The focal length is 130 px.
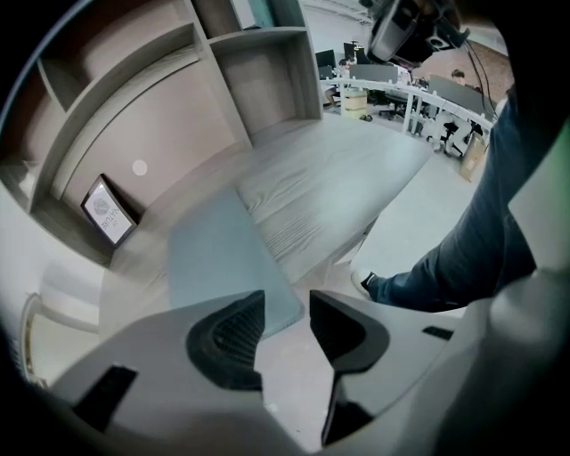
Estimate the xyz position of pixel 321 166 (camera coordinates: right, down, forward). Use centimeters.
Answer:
(5.9, -10.4, 21.7)

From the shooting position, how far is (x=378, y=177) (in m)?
0.179

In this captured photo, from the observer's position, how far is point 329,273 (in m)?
0.775

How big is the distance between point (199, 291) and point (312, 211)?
0.556 ft

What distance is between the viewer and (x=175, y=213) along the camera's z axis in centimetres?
25.0

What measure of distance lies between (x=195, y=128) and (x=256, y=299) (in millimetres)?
465

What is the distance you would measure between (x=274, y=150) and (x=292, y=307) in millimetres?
310

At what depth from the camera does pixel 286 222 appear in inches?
6.68

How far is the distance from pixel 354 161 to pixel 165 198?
49.2 centimetres

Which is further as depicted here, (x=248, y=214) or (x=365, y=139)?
(x=365, y=139)

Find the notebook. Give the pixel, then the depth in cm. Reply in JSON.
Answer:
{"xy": [214, 253], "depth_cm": 15.7}

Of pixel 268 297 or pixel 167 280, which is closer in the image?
pixel 268 297

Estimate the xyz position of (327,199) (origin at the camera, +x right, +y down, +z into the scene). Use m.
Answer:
(0.055, -0.038, 0.177)

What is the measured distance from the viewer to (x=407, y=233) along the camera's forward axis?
780mm

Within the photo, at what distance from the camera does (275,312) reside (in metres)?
0.108

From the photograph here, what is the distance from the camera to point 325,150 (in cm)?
24.4

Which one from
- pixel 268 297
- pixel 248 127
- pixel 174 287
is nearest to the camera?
pixel 268 297

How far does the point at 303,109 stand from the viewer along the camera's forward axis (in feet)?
1.225
